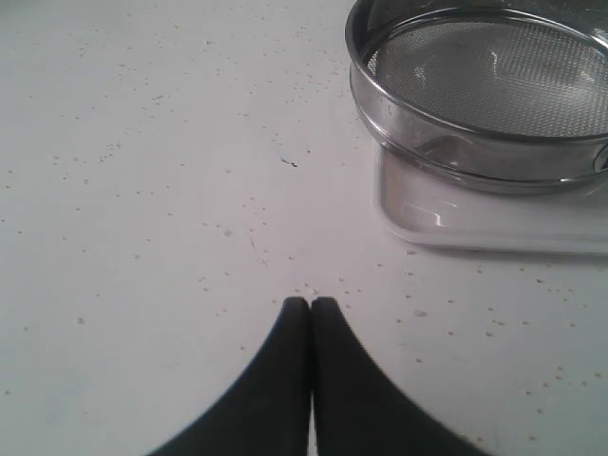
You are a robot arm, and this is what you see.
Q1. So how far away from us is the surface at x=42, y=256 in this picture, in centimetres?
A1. 28.6

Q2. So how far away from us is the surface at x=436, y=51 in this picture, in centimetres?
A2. 36.5

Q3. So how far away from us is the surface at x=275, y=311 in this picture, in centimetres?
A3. 24.9

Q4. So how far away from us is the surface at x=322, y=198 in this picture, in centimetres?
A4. 29.8

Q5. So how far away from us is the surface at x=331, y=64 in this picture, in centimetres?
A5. 39.2

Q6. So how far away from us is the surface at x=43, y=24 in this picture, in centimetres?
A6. 48.0

